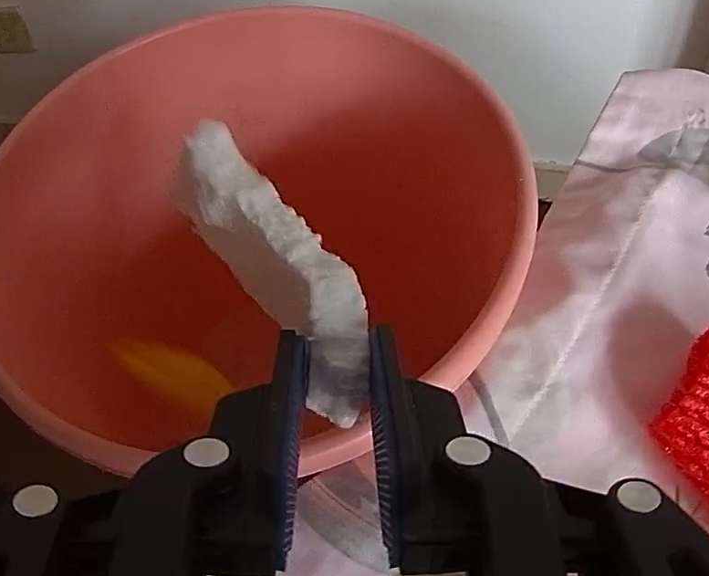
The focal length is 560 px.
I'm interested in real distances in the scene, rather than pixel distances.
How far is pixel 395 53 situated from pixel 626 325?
0.16m

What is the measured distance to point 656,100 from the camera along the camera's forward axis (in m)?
0.24

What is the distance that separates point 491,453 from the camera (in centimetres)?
8.4

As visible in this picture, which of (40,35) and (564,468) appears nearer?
(564,468)

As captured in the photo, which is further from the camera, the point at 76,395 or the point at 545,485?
the point at 76,395

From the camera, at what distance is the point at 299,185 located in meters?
0.33

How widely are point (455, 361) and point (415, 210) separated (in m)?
0.14

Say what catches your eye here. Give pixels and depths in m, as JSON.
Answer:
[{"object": "white foam strip", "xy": [268, 247], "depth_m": 0.133}, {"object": "floral pink cloth", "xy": [697, 238], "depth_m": 0.213}]

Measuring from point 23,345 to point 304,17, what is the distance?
0.651 ft

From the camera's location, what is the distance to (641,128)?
0.24 meters

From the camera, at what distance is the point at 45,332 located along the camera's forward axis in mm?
210

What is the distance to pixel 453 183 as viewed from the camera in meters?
0.24

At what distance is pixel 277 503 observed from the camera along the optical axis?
0.263 feet

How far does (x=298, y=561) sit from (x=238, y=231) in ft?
0.32

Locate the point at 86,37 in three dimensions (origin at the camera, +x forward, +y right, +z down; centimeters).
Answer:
(72.5, -41.3, -37.0)

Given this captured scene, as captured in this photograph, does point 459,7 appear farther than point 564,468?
Yes

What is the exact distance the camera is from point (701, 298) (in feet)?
0.65

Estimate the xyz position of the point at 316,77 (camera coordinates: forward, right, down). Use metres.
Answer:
(0.276, -0.020, -0.109)
